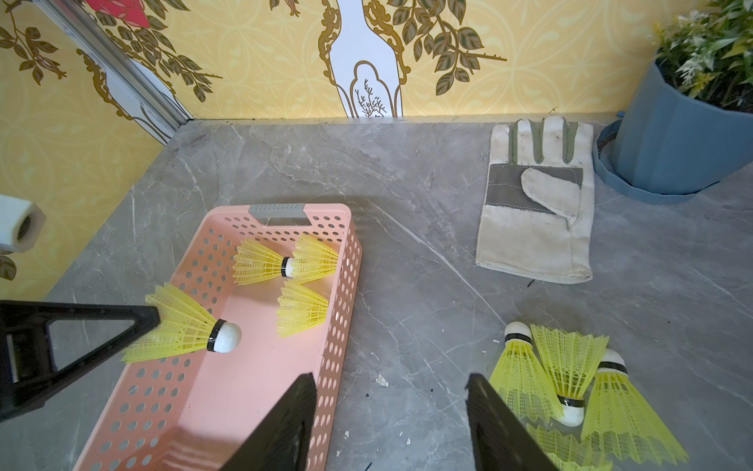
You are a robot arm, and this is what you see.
Give me the range from the camera to the loose shuttlecocks at pixel x=568, y=363.
a) 384 millimetres b) 239 millimetres
b
Which side would I find the loose shuttlecocks at pixel x=568, y=363 on relative to my fingers, left or right?
a) right b) left
a
